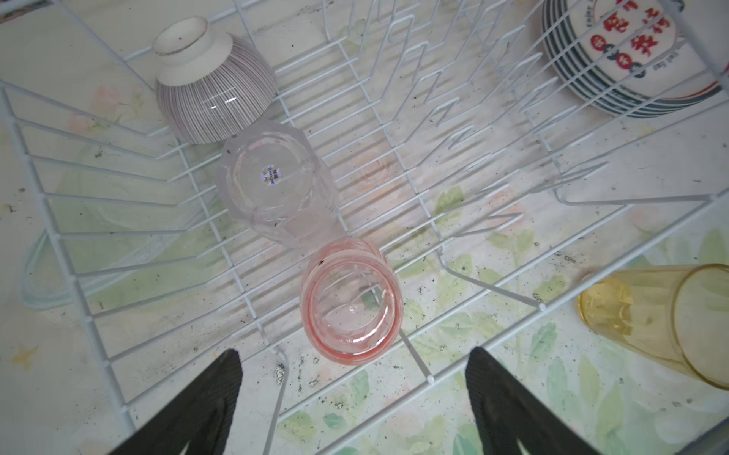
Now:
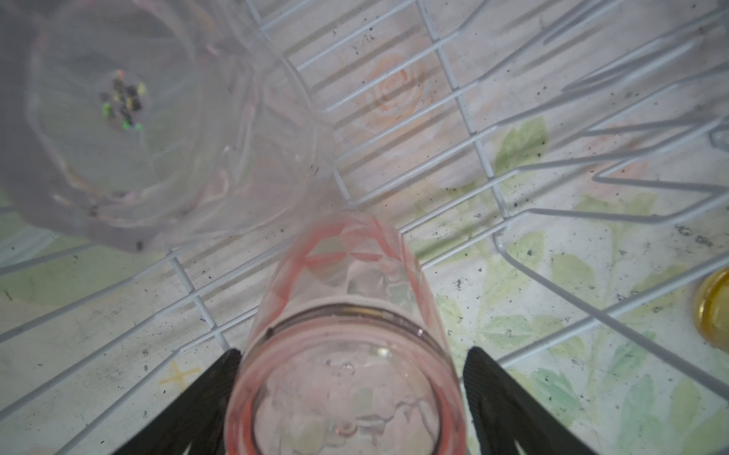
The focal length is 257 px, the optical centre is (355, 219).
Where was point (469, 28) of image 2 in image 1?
[413, 139]
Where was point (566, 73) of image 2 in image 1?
[469, 162]
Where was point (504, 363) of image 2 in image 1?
[459, 351]
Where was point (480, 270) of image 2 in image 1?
[433, 280]
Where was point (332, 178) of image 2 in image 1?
[336, 221]
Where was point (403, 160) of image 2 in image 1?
[380, 210]
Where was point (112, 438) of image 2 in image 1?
hidden
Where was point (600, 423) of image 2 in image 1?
hidden
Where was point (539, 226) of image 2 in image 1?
[467, 250]
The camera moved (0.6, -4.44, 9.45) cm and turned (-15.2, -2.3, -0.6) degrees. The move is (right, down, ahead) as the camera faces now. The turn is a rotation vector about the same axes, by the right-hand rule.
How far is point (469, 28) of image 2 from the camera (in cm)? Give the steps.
In image 1: (413, 139)
Lens distortion: small, but non-square pixels can throw off triangulation
Depth by eye ≈ 15.9 cm
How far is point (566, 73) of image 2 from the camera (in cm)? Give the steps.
In image 1: (469, 162)
Lens distortion: small, but non-square pixels can throw off triangulation
Depth by eye ≈ 16.2 cm
